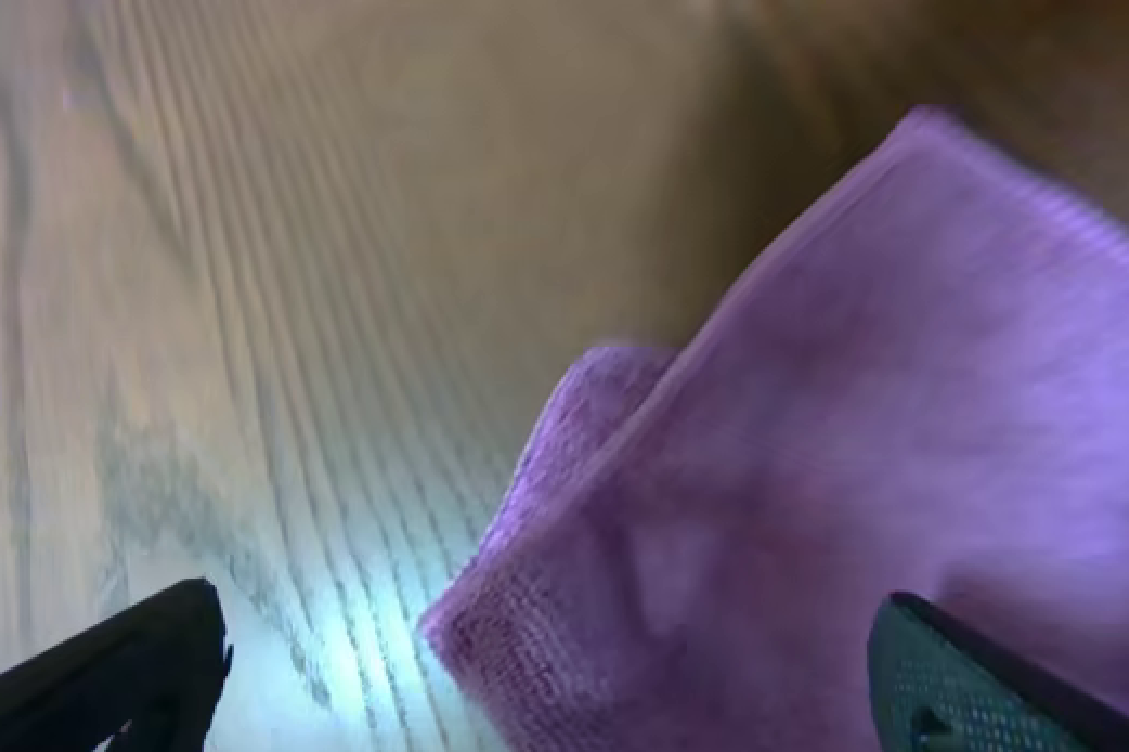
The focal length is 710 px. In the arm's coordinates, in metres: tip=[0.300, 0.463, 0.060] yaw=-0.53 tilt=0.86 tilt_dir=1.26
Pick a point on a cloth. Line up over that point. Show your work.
Cloth: at (935, 423)
Spot straight below the gripper: (605, 660)
Gap right in the picture: about 0.070 m
Gap up in the picture: about 0.045 m
Picture right, in the arm's axes = (cos(yaw), sin(yaw)) = (cos(-0.53), sin(-0.53)) = (0.863, -0.506)
Picture up, in the arm's axes = (-sin(yaw), cos(yaw)) = (0.506, 0.863)
Move = gap right * picture right + gap up * picture up = 0.070 * (0.863, -0.506) + 0.045 * (0.506, 0.863) = (0.083, 0.003) m
Goal = tip + move = (0.300, 0.463) + (0.083, 0.003) = (0.383, 0.466) m
Length of the move = sqrt(0.083^2 + 0.003^2) = 0.083 m
Lined up before the move (within 0.02 m)? 0.083 >= 0.02, so no
